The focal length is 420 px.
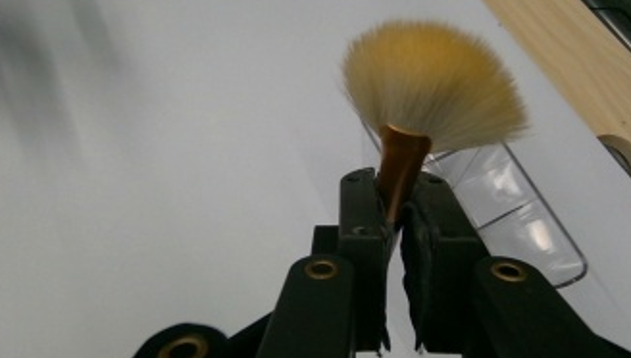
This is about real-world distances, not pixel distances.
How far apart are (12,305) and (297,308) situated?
34.6 cm

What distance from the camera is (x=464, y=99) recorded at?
8.1 centimetres

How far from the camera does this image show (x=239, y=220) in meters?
0.321

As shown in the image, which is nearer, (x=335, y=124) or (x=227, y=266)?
(x=227, y=266)

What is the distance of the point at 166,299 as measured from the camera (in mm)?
309

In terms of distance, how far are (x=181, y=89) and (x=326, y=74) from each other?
0.125 metres

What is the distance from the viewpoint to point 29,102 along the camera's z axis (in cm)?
37.9

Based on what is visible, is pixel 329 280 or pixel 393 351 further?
pixel 393 351

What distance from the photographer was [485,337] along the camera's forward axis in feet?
0.213

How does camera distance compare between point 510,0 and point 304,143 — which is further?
point 510,0

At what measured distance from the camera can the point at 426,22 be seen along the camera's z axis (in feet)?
1.176

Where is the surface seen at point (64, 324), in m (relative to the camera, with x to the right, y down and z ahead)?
(-0.178, 0.103, 0.312)

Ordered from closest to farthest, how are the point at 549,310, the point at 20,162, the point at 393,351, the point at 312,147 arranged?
1. the point at 549,310
2. the point at 393,351
3. the point at 312,147
4. the point at 20,162

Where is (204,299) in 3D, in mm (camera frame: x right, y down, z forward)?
(-78, 86, 305)

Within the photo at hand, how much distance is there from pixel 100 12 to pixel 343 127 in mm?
261

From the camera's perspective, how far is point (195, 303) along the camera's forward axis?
30.5 centimetres

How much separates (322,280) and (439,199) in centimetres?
3.6

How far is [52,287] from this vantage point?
32.2cm

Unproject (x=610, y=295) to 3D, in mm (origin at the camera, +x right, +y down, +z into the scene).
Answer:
(204, 81, 273)

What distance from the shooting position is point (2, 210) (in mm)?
348

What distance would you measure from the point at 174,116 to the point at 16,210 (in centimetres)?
14.1

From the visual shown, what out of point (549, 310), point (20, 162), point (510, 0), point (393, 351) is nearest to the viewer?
point (549, 310)

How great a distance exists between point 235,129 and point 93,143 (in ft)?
0.392
